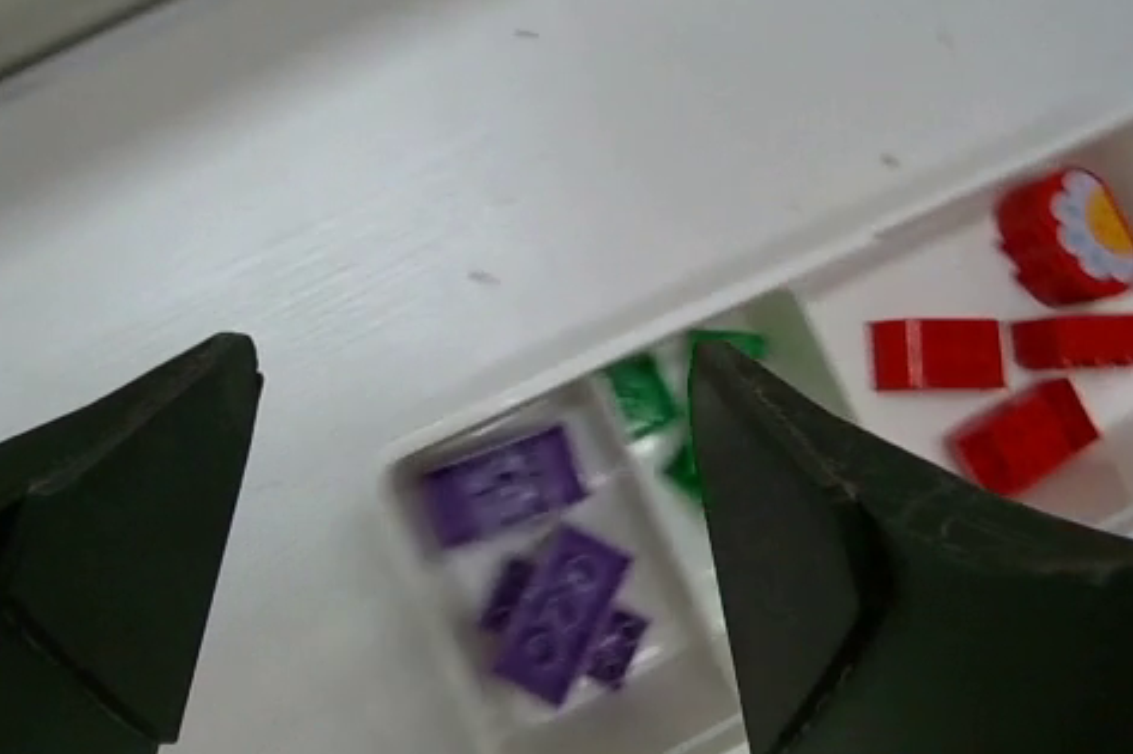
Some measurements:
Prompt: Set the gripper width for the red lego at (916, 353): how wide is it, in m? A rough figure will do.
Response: 0.03 meters

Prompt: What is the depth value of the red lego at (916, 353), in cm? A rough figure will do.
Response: 41 centimeters

